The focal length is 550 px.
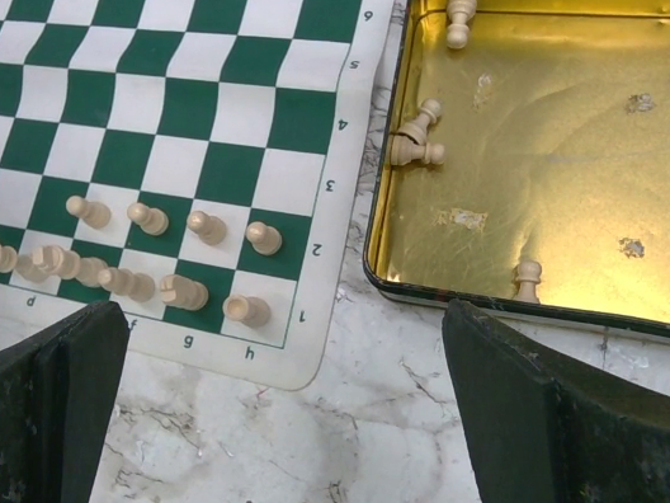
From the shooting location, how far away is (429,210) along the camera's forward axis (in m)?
0.297

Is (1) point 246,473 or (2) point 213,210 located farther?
(2) point 213,210

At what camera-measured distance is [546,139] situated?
29.5cm

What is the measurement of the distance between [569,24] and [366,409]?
9.20 inches

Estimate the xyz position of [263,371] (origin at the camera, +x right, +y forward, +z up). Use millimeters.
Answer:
(-39, 297, -65)

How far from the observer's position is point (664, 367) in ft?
0.875

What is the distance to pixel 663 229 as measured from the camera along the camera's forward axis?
0.906ft

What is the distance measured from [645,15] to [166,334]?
12.27 inches

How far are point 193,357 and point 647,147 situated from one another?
26.2 centimetres

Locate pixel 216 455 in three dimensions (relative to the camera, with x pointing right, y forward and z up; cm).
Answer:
(-6.4, 29.4, -10.9)

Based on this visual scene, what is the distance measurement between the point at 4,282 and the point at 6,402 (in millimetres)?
294

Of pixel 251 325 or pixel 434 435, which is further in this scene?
pixel 251 325

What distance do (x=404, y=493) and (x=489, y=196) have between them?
15.6 centimetres

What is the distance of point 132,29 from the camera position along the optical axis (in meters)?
0.358

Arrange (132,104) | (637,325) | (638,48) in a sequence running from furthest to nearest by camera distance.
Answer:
(132,104) > (638,48) > (637,325)

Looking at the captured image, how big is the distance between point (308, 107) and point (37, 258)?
0.170m

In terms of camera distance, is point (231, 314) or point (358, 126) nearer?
point (231, 314)

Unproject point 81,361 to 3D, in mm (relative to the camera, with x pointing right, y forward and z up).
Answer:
(-55, 117, -24)

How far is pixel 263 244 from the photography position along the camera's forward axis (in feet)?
0.978

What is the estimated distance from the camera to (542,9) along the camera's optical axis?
0.996ft

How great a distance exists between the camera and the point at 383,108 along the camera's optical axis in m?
0.317

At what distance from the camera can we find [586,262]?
27.9 cm

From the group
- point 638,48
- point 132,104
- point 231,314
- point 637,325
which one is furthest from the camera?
point 132,104
